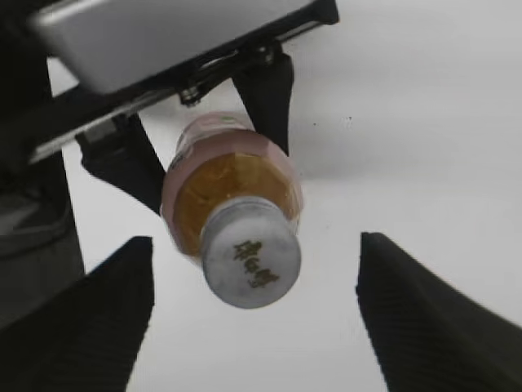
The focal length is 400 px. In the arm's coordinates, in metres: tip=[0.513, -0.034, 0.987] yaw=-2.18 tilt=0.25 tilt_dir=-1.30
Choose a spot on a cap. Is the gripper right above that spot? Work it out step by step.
Cap: at (251, 252)
Going straight down, the gripper lands at: (259, 265)
Offset right in the picture: about -0.004 m
Offset up in the picture: about 0.007 m
Picture right, in the arm's axes = (cos(yaw), sin(yaw)) = (cos(-2.18), sin(-2.18)) = (-0.572, -0.820)
Picture up, in the arm's axes = (-sin(yaw), cos(yaw)) = (0.820, -0.572)
Move = offset right * picture right + offset up * picture up = -0.004 * (-0.572, -0.820) + 0.007 * (0.820, -0.572) = (0.008, -0.001) m
New position = tip + move = (0.513, -0.034) + (0.008, -0.001) = (0.521, -0.035) m
Distance to move = sqrt(0.008^2 + (-0.001)^2) = 0.008 m
Lined up (within 0.02 m)? 0.008 < 0.02, so yes
